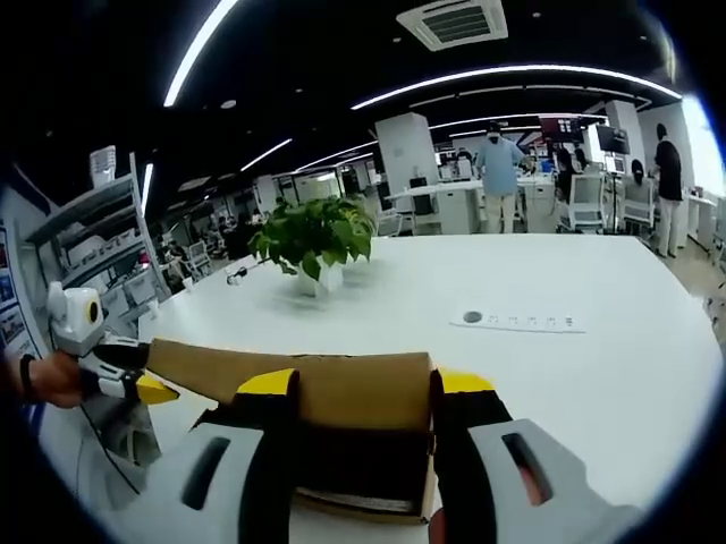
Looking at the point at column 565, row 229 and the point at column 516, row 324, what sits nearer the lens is the point at column 516, row 324.
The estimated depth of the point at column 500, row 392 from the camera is 26.6 cm.
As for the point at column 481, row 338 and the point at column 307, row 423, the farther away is the point at column 481, row 338.
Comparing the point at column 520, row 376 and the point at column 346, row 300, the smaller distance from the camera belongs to the point at column 520, row 376.
